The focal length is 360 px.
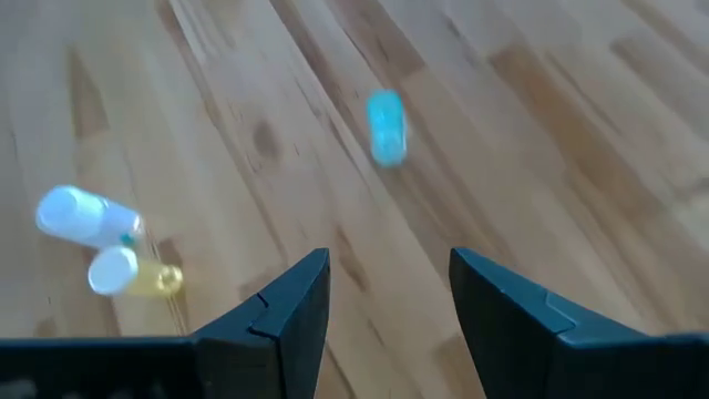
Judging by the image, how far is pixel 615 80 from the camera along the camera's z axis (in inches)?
11.52

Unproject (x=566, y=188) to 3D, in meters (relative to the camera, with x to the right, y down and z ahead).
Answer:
(0.154, -0.008, 0.267)

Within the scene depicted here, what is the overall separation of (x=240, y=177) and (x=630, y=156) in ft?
1.000

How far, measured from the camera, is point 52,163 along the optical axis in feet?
1.025

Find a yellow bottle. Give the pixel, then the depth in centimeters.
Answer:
(134, 275), 20.9 centimeters

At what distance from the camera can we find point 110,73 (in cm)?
34.0

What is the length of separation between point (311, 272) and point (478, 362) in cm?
4.6

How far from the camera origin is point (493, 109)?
293mm

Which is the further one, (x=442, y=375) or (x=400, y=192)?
(x=400, y=192)

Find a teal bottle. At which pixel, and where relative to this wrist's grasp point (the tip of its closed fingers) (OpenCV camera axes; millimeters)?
[386, 125], offset (5, -66, 121)

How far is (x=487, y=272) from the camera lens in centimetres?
8.6

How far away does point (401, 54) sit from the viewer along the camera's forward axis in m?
0.318

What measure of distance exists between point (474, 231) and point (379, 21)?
0.211 meters

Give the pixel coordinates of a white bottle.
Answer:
(84, 214)

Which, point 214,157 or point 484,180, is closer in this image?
point 484,180

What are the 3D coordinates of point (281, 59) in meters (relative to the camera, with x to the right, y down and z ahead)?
(-0.072, -0.129, 0.328)

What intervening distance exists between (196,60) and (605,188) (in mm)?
366

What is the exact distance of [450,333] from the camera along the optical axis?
242 millimetres

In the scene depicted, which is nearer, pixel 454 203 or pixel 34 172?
pixel 454 203

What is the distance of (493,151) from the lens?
0.924 ft
